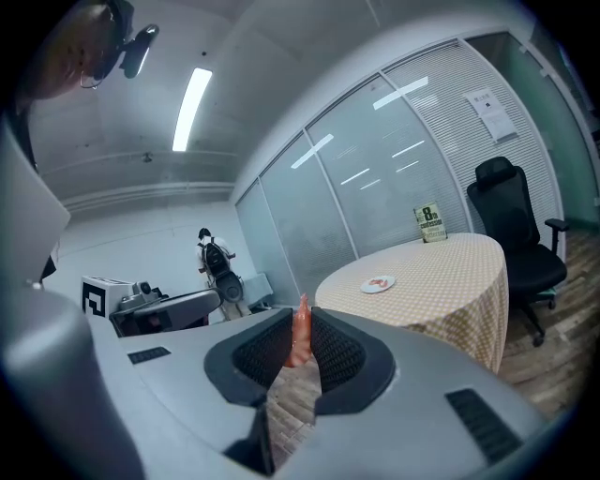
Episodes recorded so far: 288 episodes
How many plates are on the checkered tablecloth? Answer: One plate
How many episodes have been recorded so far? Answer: So far, 288 episodes have been recorded.
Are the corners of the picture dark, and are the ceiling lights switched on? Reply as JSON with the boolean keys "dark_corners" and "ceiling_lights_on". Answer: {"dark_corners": true, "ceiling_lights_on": true}
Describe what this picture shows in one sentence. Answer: A wide-angle view from a gripper holding a reddish-orange object, in an office-like room with a round table under a checkered cloth, a black office chair and glass partitions.
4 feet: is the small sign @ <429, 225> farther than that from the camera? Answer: No.
